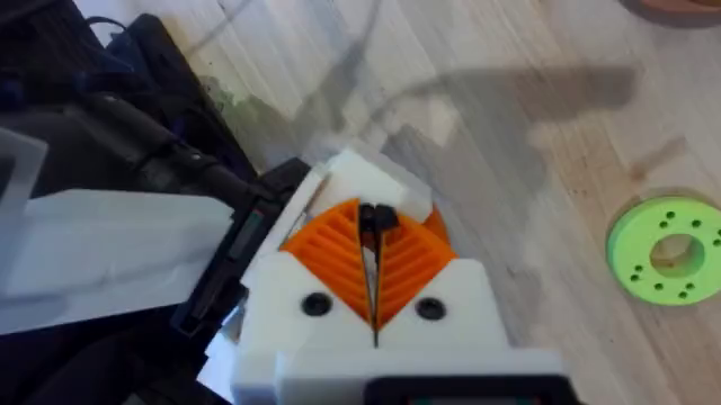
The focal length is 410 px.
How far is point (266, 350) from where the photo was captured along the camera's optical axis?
12.2 cm

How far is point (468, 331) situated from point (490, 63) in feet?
0.869

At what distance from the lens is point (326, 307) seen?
0.140 m

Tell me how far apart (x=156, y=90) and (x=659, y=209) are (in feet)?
1.454

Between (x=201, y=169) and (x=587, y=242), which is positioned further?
(x=587, y=242)

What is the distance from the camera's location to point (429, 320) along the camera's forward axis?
13.2cm

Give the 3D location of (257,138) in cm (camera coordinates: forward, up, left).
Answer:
(39.6, 5.6, 10.4)

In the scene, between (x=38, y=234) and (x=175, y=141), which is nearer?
(x=38, y=234)

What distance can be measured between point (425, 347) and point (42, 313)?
15.0cm

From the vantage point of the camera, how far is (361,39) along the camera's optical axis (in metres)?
0.351

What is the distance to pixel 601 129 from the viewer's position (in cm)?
32.8

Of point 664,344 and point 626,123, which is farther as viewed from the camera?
point 664,344

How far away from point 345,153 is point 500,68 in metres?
0.202

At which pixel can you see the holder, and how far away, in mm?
(372,179), 194 mm

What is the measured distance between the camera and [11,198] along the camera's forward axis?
0.129m

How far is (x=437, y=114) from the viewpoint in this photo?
353 millimetres

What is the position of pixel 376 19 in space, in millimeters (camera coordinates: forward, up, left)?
(345, 148, -9)

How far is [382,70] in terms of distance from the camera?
1.161 ft
